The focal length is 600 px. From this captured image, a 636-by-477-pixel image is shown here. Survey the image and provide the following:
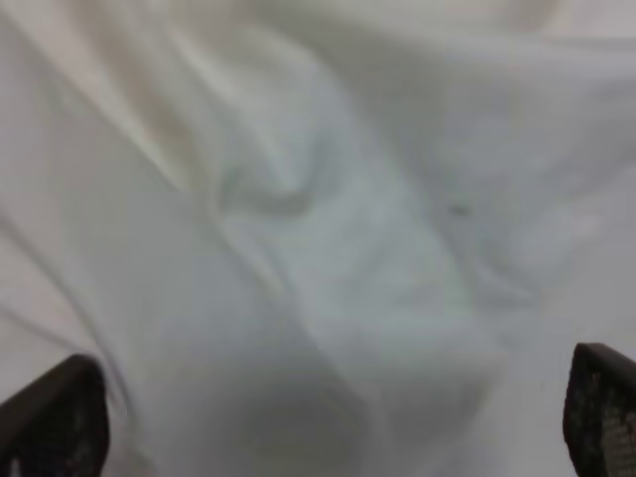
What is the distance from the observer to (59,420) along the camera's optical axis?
10.6cm

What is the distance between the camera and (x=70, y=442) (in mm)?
110

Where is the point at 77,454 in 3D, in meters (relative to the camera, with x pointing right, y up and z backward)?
(-0.045, -0.040, -0.113)

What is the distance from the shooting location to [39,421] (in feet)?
0.325

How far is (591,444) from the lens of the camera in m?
0.120

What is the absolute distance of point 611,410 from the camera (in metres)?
0.112

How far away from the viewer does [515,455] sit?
199mm

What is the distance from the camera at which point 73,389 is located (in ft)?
0.360

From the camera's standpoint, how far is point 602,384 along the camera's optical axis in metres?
0.116

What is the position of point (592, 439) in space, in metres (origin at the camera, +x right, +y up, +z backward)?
(0.053, -0.039, -0.120)

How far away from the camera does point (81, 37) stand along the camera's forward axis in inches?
4.75
